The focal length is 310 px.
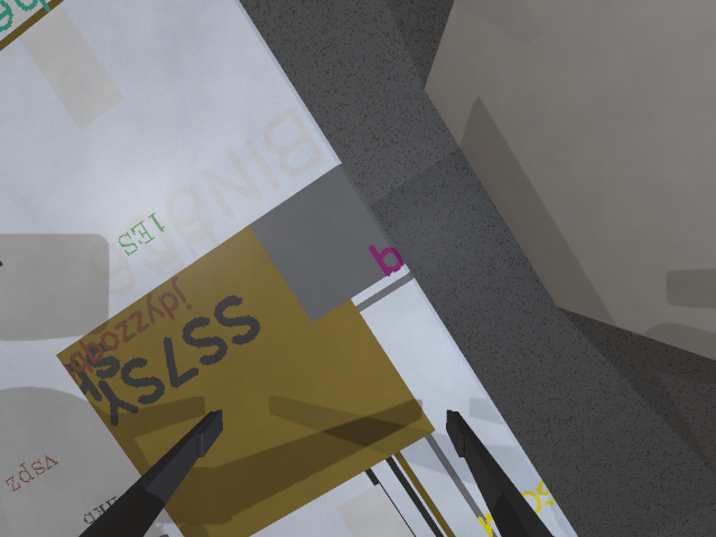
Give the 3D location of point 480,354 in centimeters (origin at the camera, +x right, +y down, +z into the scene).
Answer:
(37.5, 26.4, 93.5)

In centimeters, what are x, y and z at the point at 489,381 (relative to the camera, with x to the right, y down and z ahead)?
(40.5, 34.9, 94.1)

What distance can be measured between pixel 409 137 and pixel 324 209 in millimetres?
844

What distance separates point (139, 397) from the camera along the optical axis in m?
0.157

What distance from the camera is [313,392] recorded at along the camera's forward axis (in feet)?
0.501

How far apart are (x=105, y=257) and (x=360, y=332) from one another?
13.2 centimetres

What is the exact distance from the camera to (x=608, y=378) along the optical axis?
3.031 feet

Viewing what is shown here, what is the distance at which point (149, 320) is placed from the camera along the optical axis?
15.3 centimetres

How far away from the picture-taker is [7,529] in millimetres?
167

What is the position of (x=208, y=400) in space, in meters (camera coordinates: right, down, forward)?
(-0.076, 0.067, 0.156)

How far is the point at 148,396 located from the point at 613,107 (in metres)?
0.581

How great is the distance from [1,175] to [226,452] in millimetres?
178

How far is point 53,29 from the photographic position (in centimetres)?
14.4

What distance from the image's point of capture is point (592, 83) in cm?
41.2

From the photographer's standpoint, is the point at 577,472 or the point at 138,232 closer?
the point at 138,232

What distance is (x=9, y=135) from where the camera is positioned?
149 mm

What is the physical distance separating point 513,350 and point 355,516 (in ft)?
3.003

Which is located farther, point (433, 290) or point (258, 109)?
point (433, 290)

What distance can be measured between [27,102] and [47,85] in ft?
0.043

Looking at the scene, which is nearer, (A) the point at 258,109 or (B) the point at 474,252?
(A) the point at 258,109

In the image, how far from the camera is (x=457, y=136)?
0.859 metres
